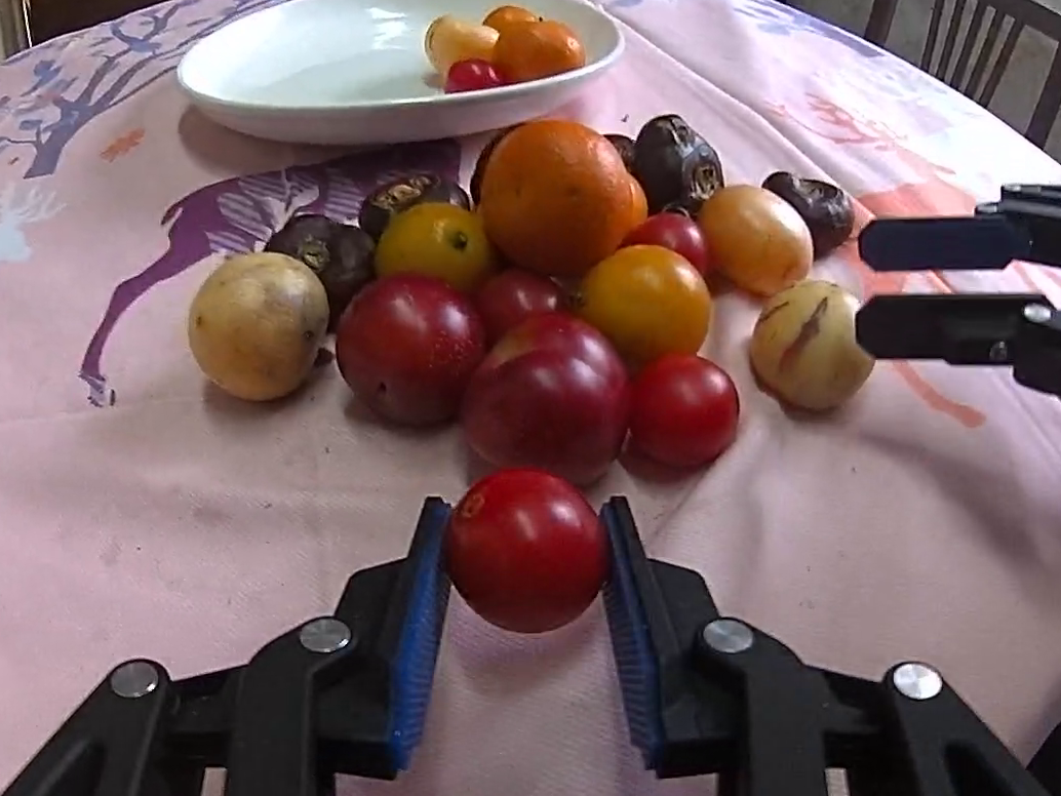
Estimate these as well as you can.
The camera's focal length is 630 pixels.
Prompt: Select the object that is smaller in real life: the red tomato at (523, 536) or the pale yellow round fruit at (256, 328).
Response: the red tomato

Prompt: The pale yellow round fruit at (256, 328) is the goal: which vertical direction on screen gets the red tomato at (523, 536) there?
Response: up

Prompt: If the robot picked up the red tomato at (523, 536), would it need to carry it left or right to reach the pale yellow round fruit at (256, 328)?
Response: left

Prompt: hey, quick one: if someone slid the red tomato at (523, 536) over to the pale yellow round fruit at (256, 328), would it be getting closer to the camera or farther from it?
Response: farther

